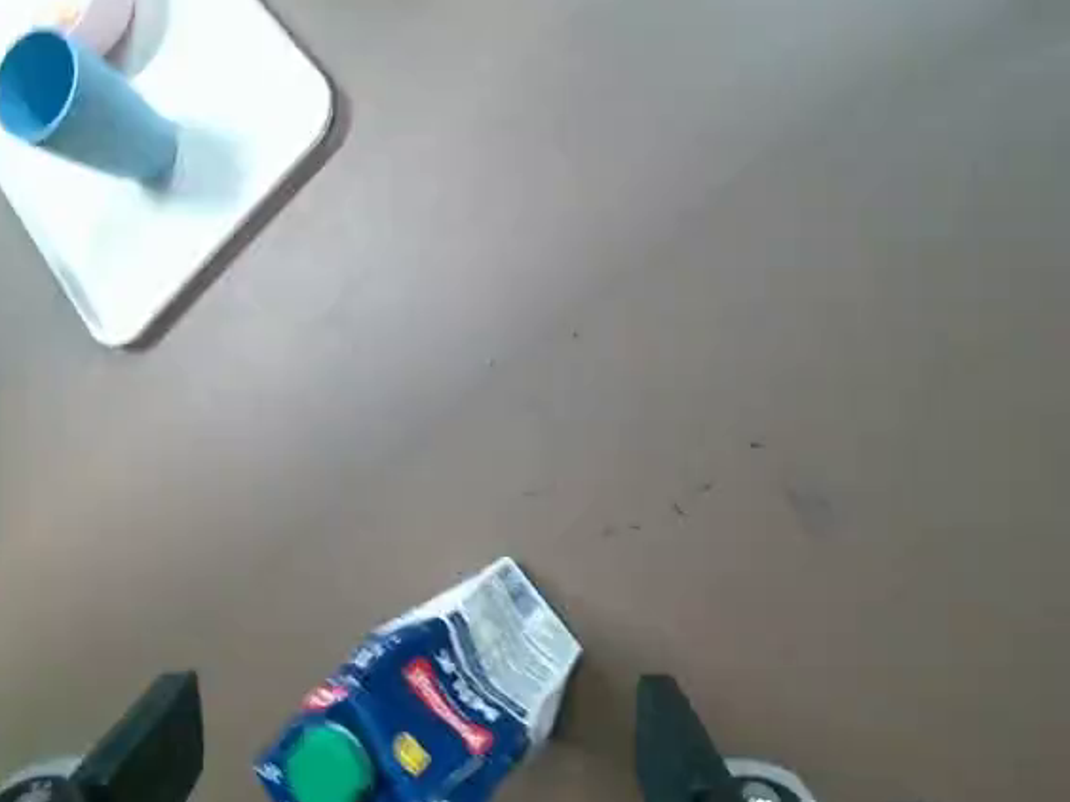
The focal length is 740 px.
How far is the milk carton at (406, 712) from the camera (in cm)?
28.6
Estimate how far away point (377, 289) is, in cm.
50.0
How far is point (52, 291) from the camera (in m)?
0.606
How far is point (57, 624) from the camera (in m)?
0.578
